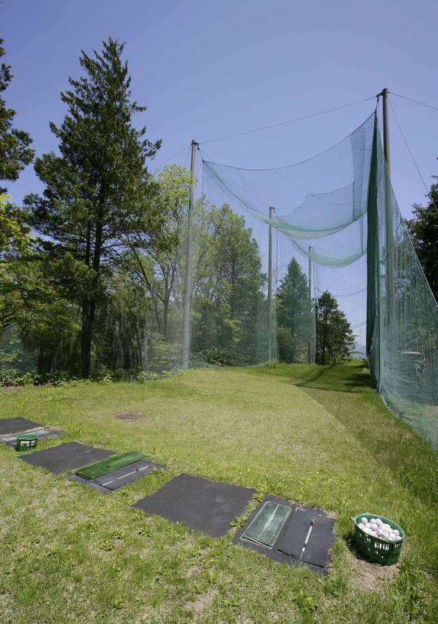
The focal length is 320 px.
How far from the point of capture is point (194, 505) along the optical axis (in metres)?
2.12

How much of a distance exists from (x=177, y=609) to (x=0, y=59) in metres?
9.49

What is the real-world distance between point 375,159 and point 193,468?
5666 mm

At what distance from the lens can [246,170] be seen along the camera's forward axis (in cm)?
759

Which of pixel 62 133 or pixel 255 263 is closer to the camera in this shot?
pixel 62 133

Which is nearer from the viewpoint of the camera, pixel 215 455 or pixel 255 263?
pixel 215 455

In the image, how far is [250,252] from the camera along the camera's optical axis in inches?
373

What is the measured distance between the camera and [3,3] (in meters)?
3.36

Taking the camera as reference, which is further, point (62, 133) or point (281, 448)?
point (62, 133)

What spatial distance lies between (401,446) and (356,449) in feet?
1.55

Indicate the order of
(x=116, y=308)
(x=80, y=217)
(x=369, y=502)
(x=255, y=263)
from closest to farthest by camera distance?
(x=369, y=502)
(x=80, y=217)
(x=116, y=308)
(x=255, y=263)

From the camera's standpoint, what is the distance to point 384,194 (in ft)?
16.5

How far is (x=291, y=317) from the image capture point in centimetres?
1043

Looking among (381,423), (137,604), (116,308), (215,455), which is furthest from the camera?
(116,308)

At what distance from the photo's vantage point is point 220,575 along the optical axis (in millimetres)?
1522

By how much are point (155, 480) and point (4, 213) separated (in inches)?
266

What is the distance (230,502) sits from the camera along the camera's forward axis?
216cm

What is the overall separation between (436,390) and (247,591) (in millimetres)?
2751

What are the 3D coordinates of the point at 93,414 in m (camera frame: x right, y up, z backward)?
(-1.78, -1.46, -4.55)

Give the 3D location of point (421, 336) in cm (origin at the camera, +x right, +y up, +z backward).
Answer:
(219, -27, -348)

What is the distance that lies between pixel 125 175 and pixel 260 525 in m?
7.12

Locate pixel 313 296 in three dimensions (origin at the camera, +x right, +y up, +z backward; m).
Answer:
(3.00, 0.49, -10.20)

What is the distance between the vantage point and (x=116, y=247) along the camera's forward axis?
26.0 feet
